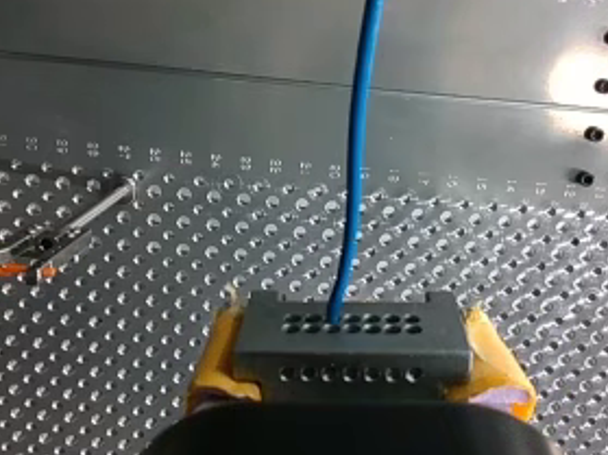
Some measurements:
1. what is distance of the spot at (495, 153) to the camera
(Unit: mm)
~431 millimeters.
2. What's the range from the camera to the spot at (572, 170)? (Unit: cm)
~43.2 centimeters.
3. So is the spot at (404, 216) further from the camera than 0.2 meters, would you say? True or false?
True.
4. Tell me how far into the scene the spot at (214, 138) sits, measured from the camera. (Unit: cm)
~43.8 centimeters.
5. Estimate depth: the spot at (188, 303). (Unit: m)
~0.473 meters.
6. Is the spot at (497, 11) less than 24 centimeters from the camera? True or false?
False.
